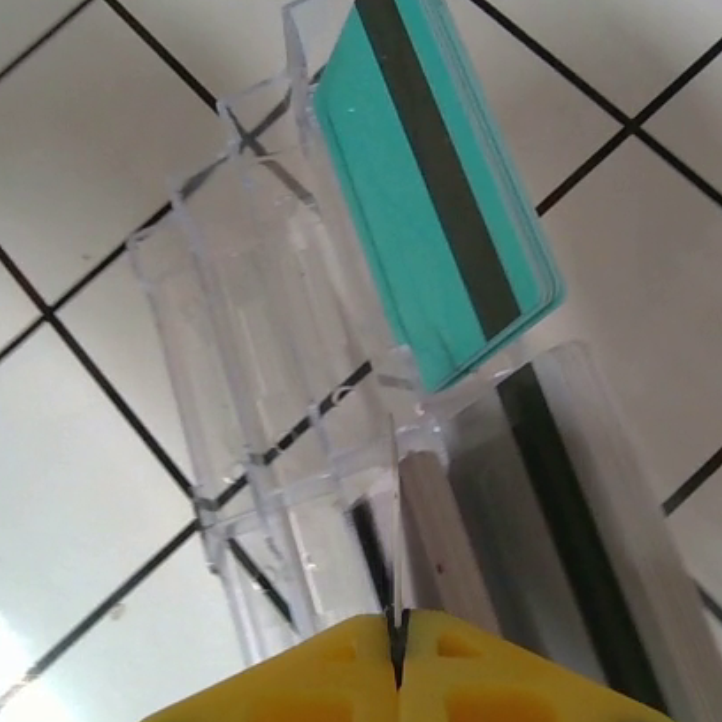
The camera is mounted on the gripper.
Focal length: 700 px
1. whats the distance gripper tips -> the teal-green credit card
0.077 m.
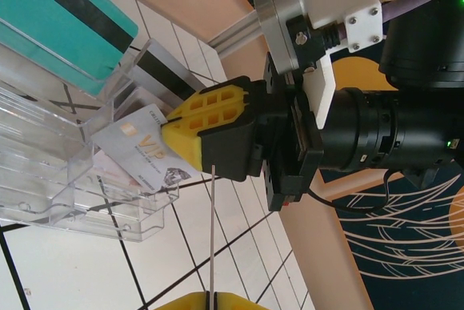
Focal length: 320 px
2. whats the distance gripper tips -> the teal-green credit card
0.178 m.
